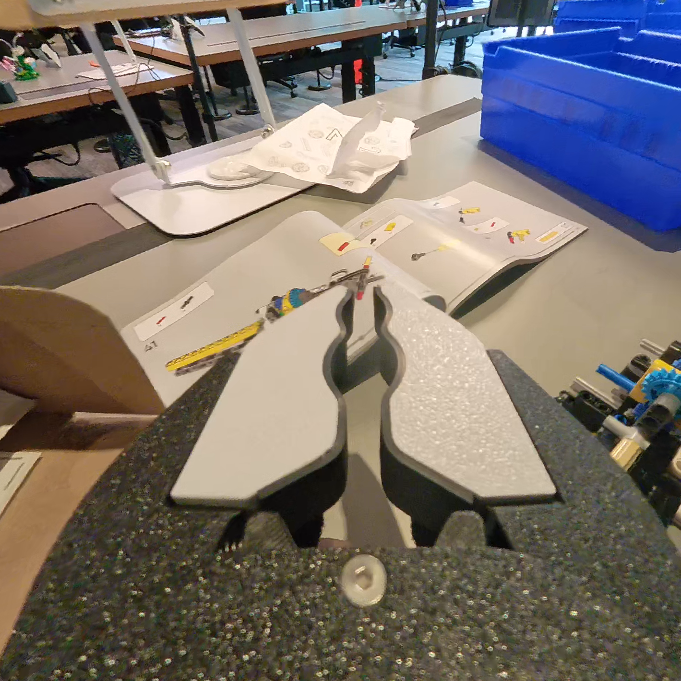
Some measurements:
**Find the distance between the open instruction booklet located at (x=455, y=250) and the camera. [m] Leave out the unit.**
0.270

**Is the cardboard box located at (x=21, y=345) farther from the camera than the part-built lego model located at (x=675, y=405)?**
Yes.

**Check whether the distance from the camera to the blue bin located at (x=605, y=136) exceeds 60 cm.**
No.

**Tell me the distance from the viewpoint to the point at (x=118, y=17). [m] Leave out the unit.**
0.321

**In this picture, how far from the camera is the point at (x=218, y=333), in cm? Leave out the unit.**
23.9

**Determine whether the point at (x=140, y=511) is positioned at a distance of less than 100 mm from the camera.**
Yes.

